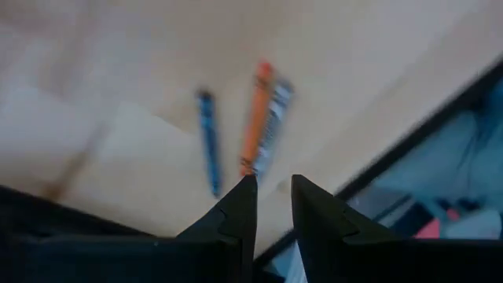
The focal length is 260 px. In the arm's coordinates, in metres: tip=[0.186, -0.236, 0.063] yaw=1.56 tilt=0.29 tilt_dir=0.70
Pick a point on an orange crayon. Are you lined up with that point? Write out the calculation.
Orange crayon: at (262, 95)
Where the gripper would land: (247, 114)
Error right in the image ≈ 0.010 m
Error up in the image ≈ 0.013 m
Image right, in the arm's axes = (cos(yaw), sin(yaw)) = (cos(1.56), sin(1.56)) = (0.011, 1.000)
Image up, in the arm's axes = (-sin(yaw), cos(yaw)) = (-1.000, 0.011)
Move = error right × image right + error up × image up = 0.010 × (0.011, 1.000) + 0.013 × (-1.000, 0.011) = (-0.013, 0.010) m
Goal = tip + move = (0.186, -0.236) + (-0.013, 0.010) = (0.173, -0.226) m
Distance to move = √((-0.013)² + 0.010²) = 0.016 m
Lined up (within 0.02 m)? 0.016 < 0.02, so yes
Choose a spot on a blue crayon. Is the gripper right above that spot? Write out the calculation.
Blue crayon: at (205, 97)
Where the gripper would land: (247, 114)
Error right in the image ≈ -0.026 m
Error up in the image ≈ 0.014 m
Image right, in the arm's axes = (cos(yaw), sin(yaw)) = (cos(1.56), sin(1.56)) = (0.011, 1.000)
Image up, in the arm's axes = (-sin(yaw), cos(yaw)) = (-1.000, 0.011)
Move = error right × image right + error up × image up = -0.026 × (0.011, 1.000) + 0.014 × (-1.000, 0.011) = (-0.014, -0.026) m
Goal = tip + move = (0.186, -0.236) + (-0.014, -0.026) = (0.172, -0.262) m
Distance to move = √((-0.014)² + (-0.026)²) = 0.030 m
Lined up (within 0.02 m)? 0.030 ≥ 0.02, so no
